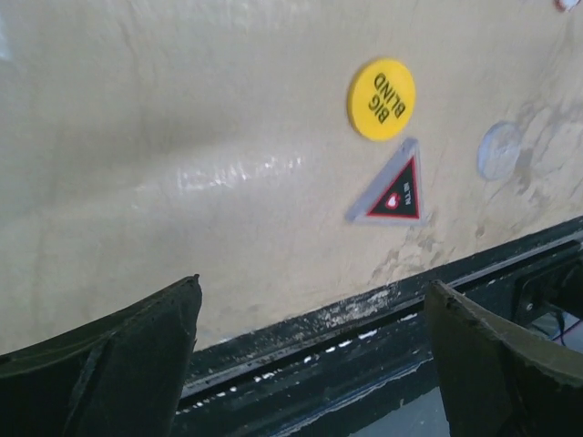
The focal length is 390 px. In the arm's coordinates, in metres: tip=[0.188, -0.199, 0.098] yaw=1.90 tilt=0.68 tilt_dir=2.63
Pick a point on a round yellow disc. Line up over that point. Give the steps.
Round yellow disc: at (383, 90)
Going straight down, the gripper lands at: (232, 207)
Gap right in the image ≈ 0.099 m
Gap up in the image ≈ 0.060 m
Image right, in the arm's axes = (cos(yaw), sin(yaw)) = (cos(1.90), sin(1.90)) = (-0.323, 0.946)
Image up, in the arm's axes = (-sin(yaw), cos(yaw)) = (-0.946, -0.323)
Move = gap right * image right + gap up * image up = 0.099 * (-0.323, 0.946) + 0.060 * (-0.946, -0.323) = (-0.089, 0.074) m
Goal = tip + move = (0.188, -0.199) + (-0.089, 0.074) = (0.099, -0.125) m
Length of the move = sqrt((-0.089)^2 + 0.074^2) = 0.116 m
Lined up before moving (within 0.02 m)? 0.116 >= 0.02, so no
